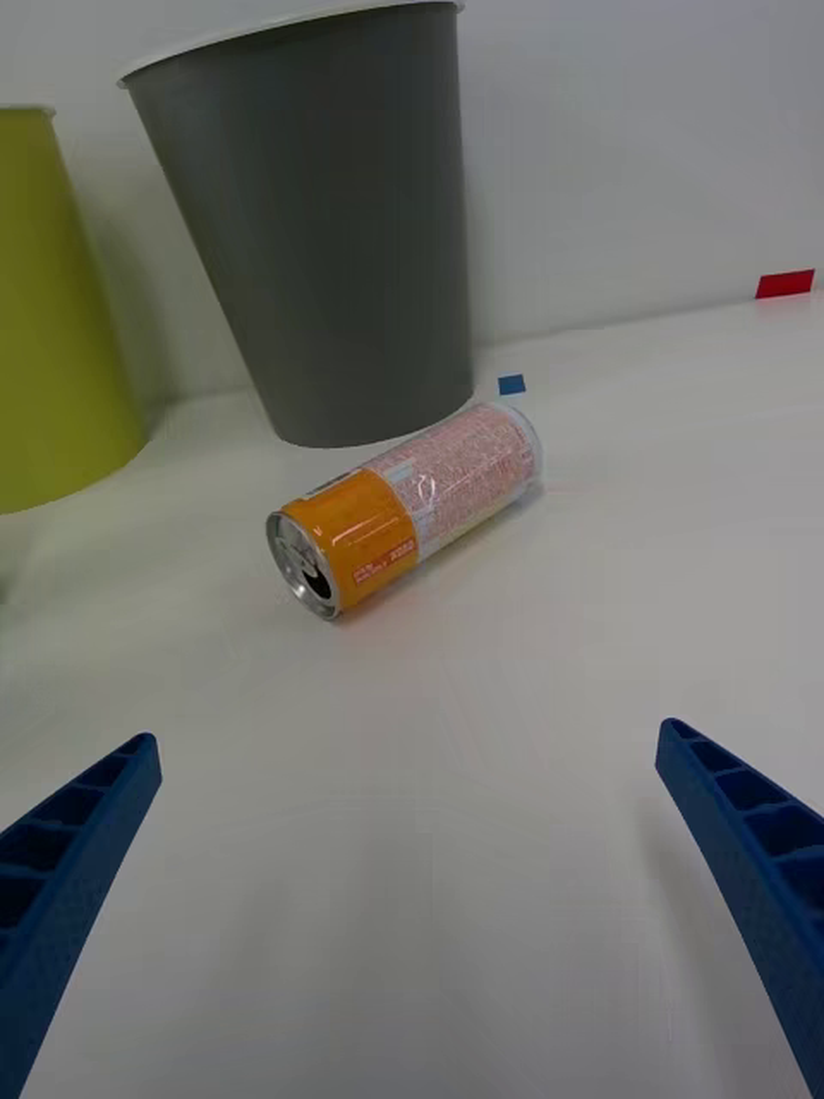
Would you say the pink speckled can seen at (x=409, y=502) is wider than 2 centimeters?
yes
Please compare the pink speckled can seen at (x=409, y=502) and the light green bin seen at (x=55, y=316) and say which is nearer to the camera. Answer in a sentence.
Pretty sure it's the pink speckled can.
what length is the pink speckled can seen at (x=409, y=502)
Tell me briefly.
Best guess, 13.7 centimeters.
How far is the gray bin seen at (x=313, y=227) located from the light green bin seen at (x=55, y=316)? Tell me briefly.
Estimated: 19.2 centimeters.
